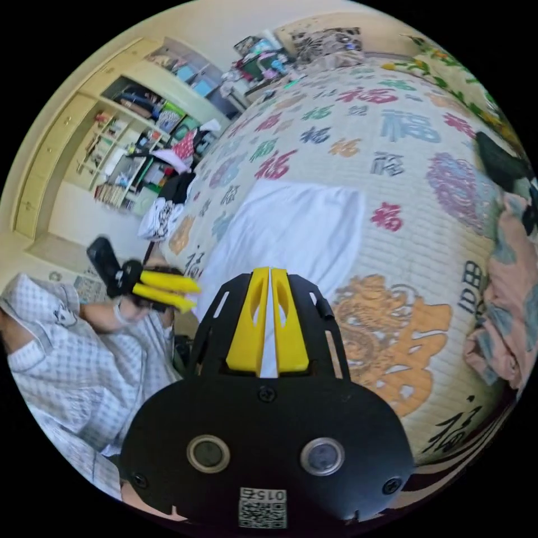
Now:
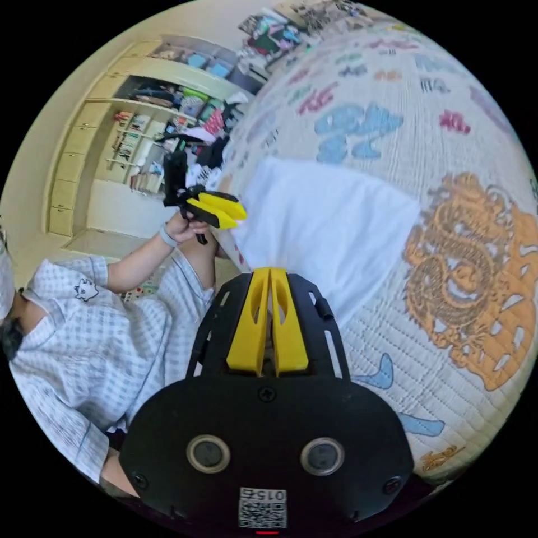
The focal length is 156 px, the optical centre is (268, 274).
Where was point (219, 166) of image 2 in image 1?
[183, 202]
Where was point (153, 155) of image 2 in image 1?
[121, 166]
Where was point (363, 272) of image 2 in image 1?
hidden
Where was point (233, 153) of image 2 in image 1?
[197, 193]
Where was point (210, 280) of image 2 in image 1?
[169, 318]
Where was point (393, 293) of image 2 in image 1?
hidden
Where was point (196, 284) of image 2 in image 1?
[158, 322]
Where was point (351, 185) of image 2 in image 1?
hidden
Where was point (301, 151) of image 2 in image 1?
[251, 224]
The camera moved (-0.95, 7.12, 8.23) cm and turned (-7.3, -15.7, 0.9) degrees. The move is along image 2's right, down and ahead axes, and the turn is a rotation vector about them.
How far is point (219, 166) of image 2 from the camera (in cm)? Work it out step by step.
Match in image 1: (183, 202)
Lens distortion: too large to triangulate
Depth by eye ≈ 61.2 cm
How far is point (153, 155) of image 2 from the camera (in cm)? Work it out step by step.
Match in image 1: (121, 166)
Lens distortion: too large to triangulate
Depth by eye ≈ 161.0 cm
